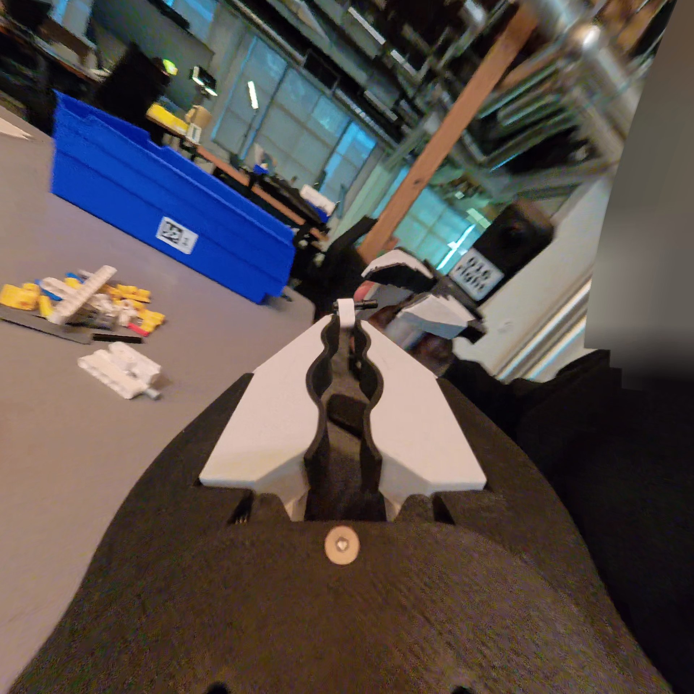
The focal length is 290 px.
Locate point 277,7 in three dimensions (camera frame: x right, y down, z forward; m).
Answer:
(-0.935, -4.593, 3.934)

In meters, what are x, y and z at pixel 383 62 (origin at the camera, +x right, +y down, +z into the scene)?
(0.498, -3.898, 3.992)

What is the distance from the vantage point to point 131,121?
1.901m

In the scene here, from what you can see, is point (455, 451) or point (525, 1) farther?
point (525, 1)

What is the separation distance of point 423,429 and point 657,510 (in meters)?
0.215

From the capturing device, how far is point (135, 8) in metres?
4.062

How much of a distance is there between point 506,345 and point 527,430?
9.964ft

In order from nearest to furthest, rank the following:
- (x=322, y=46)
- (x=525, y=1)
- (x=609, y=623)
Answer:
(x=609, y=623)
(x=525, y=1)
(x=322, y=46)

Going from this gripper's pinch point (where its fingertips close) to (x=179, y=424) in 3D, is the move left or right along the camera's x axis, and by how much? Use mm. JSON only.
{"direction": "left", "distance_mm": 109}

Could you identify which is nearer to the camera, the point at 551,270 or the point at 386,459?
the point at 386,459

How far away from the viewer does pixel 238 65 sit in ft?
16.241

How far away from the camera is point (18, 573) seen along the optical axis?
102 millimetres

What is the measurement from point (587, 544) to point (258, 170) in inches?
102.12

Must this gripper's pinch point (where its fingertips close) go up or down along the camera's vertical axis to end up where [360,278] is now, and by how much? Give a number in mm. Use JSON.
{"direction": "up", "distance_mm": 554}

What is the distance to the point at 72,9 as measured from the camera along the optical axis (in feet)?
14.198

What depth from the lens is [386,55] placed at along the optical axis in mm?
3553

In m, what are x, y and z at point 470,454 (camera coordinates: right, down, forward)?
(0.030, 0.026, 0.070)

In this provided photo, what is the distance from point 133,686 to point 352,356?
999 mm

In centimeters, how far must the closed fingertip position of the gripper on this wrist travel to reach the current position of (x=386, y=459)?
9.4

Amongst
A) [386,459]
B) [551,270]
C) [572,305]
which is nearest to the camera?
[386,459]

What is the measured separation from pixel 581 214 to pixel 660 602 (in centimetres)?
335.7

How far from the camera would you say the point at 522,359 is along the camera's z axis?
110.82 inches

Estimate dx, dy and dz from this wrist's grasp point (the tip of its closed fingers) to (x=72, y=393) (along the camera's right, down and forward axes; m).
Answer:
(-0.155, 0.041, 0.012)

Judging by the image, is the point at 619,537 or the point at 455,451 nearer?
the point at 455,451

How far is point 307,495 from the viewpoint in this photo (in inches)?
8.47

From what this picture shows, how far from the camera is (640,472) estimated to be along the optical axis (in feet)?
0.655

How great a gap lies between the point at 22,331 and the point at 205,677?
0.764ft
